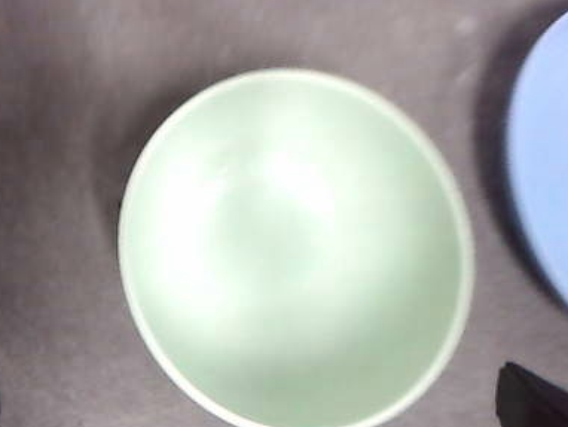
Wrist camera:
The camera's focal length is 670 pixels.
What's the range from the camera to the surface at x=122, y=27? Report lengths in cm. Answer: roughly 30.2 centimeters
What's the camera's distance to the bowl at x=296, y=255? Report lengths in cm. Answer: roughly 30.1 centimeters
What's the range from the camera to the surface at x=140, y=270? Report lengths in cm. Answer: roughly 24.3 centimeters
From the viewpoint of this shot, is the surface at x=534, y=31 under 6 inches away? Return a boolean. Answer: false
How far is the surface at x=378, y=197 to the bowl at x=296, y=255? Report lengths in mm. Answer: roughly 44 millimeters
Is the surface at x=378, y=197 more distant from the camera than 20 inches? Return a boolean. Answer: false
